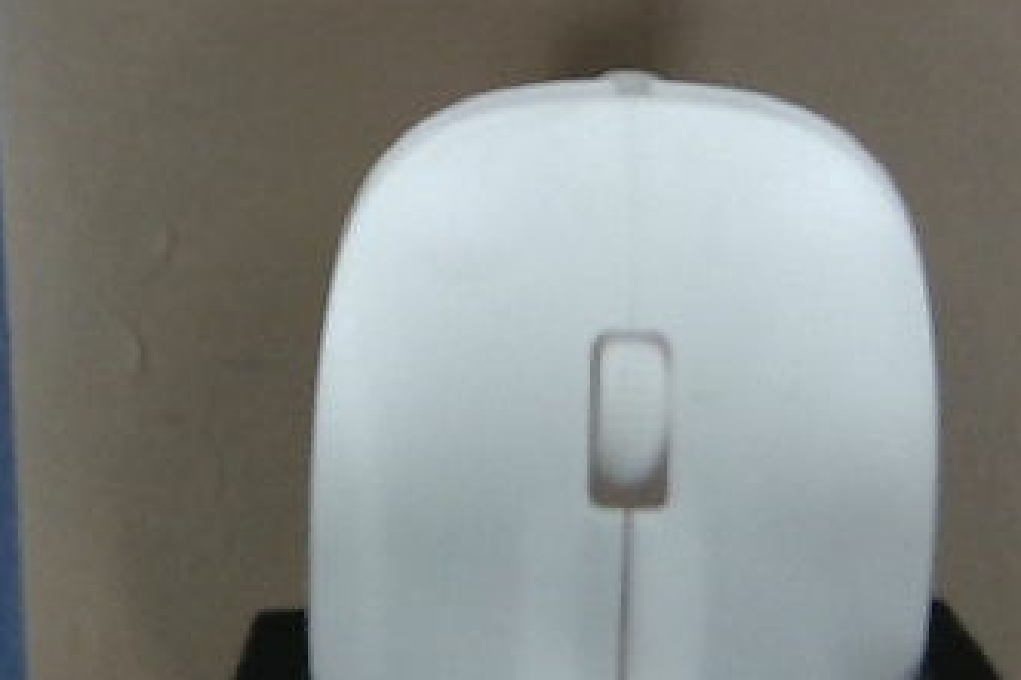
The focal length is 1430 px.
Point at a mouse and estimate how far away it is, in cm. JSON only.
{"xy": [625, 456], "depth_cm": 13.9}
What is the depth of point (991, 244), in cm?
16.4
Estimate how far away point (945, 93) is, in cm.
15.8
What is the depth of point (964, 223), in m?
0.163
